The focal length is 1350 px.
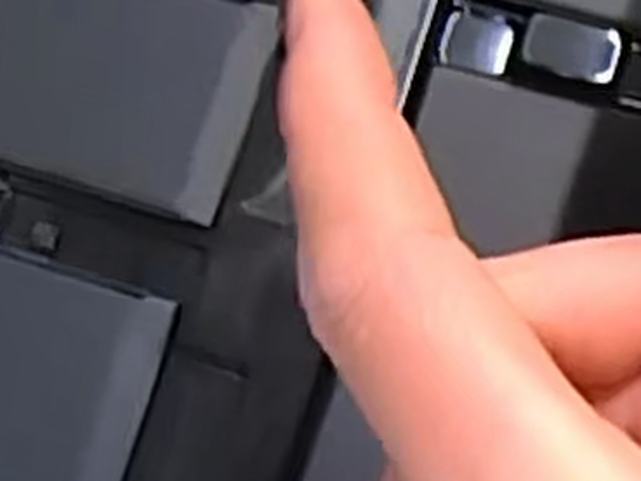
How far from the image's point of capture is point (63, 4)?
0.258 metres

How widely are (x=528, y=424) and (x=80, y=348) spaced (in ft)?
0.421

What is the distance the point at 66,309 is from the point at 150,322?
15mm

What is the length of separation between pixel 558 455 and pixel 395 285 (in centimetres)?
2.4

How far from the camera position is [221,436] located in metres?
0.238

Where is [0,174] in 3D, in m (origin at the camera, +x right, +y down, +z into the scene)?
(-0.060, -0.012, 0.252)

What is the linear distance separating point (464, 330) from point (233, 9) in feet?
0.431

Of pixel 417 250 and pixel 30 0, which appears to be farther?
pixel 30 0

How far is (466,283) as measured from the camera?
0.460 feet

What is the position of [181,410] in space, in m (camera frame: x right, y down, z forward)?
(-0.025, 0.030, 0.240)

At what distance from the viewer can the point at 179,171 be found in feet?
0.815

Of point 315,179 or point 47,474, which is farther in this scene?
point 47,474

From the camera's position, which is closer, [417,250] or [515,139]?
[417,250]

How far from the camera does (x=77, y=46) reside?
255 millimetres

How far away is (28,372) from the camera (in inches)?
9.57

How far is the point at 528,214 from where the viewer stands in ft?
0.795

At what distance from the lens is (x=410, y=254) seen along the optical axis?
0.462 ft

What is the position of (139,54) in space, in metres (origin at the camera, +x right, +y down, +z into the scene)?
(-0.034, -0.035, 0.254)

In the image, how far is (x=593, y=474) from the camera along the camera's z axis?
0.129 meters

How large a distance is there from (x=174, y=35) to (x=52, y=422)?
0.075 m
